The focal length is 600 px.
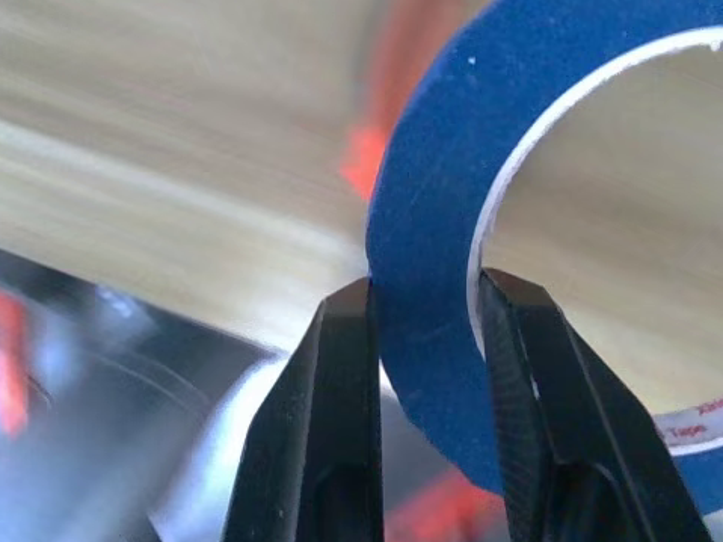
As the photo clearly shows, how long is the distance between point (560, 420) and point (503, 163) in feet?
0.137

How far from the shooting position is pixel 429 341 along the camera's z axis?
0.101 meters

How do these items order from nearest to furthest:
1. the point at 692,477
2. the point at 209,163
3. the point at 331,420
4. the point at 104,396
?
the point at 331,420, the point at 692,477, the point at 209,163, the point at 104,396

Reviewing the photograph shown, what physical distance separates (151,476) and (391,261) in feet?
0.799

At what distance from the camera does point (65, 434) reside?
29.5cm

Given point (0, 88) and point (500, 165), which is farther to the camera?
point (0, 88)

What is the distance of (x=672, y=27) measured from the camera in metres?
0.086

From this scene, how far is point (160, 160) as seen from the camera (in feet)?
0.813

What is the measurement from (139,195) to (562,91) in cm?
20.6

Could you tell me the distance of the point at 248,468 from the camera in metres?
0.064

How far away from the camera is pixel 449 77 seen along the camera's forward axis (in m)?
0.087

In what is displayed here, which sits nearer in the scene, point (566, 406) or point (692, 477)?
point (566, 406)

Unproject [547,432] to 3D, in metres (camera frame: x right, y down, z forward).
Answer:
(0.020, 0.017, 0.065)

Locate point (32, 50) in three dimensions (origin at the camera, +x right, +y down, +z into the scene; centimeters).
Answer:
(-14.0, -9.4, 25.1)

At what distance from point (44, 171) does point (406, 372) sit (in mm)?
224

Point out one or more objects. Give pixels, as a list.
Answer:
- blue tape roll [627, 169]

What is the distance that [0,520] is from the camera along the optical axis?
0.925 feet

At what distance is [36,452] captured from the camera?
293 mm
